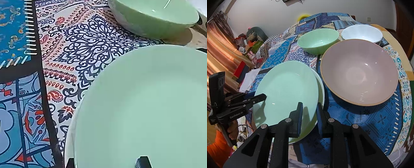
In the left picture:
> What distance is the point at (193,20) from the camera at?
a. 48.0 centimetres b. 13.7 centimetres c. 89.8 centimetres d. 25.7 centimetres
d
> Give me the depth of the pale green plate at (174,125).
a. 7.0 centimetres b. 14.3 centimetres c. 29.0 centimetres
b
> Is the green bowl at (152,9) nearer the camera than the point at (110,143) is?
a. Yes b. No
b
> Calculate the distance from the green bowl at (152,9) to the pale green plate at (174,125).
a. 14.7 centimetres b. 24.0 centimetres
b
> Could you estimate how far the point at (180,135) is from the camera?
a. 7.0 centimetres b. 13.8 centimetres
b
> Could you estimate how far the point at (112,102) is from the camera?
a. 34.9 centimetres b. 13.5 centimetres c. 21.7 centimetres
b
